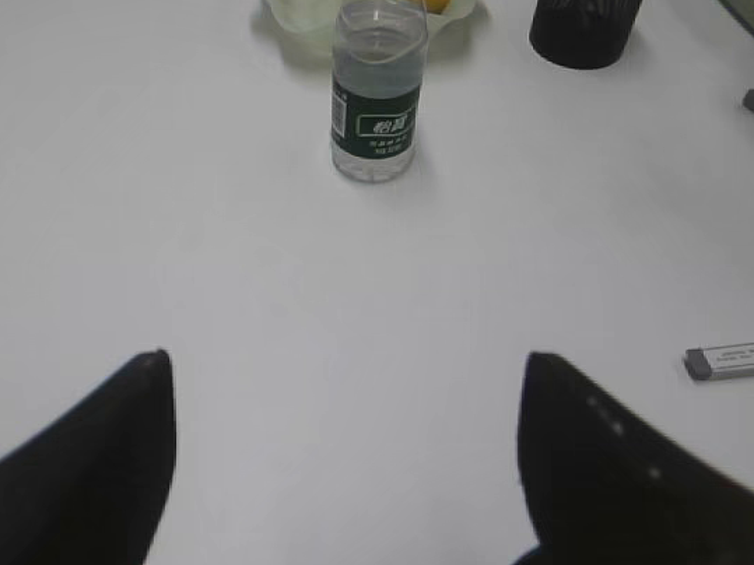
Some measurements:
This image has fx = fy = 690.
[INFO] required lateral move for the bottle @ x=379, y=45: Right.
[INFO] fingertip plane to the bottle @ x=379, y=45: 0.31 metres.
